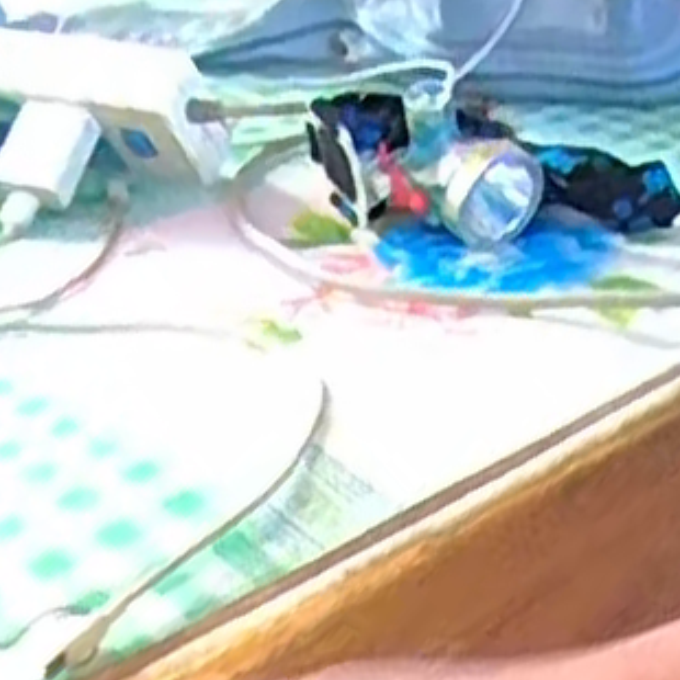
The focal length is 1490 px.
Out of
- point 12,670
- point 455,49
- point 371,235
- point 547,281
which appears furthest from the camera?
point 455,49

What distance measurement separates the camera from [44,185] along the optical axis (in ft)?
2.400

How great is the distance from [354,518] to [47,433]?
0.124m

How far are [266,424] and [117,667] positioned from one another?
0.421ft

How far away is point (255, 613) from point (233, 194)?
1.188 ft

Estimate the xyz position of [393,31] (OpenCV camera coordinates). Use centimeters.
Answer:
(3.3, -18.3, 89.6)

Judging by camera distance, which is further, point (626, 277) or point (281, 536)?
point (626, 277)

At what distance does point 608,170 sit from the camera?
70.6 centimetres

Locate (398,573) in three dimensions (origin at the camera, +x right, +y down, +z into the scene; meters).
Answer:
(0.018, 0.071, 0.446)

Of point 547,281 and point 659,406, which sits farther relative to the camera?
point 547,281

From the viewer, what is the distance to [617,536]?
46.6 cm

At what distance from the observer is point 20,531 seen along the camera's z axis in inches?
19.04

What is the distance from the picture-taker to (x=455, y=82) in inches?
33.82

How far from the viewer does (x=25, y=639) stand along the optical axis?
43.7 centimetres

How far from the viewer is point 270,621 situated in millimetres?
431

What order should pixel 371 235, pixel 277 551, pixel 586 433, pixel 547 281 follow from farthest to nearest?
1. pixel 371 235
2. pixel 547 281
3. pixel 586 433
4. pixel 277 551

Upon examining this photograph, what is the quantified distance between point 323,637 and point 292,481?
0.093 metres

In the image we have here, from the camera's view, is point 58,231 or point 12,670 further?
point 58,231

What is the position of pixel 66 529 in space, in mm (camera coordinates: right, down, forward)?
(-87, 61, 484)

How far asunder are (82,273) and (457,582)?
0.983 ft

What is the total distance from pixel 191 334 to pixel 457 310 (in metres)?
0.109

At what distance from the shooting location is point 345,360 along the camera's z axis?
58.5cm

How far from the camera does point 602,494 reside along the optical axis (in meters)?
0.478
